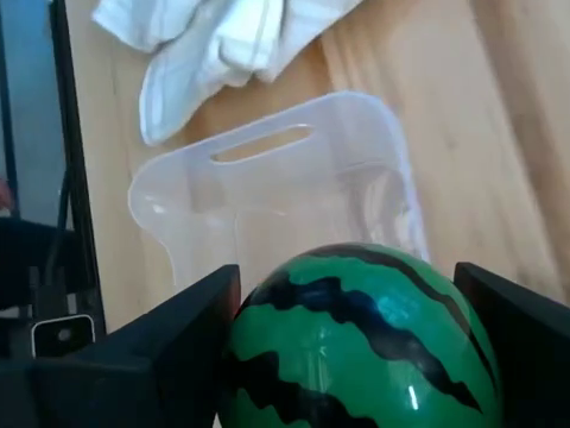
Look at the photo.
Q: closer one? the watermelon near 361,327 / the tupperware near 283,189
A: The watermelon is nearer the lens.
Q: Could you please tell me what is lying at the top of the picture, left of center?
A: A white cloth
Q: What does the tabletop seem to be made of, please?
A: Light-colored wood
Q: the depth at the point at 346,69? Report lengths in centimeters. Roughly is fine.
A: About 24 centimeters from the camera.
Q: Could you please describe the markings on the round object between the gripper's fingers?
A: It has wavy black stripes on a glossy green surface.
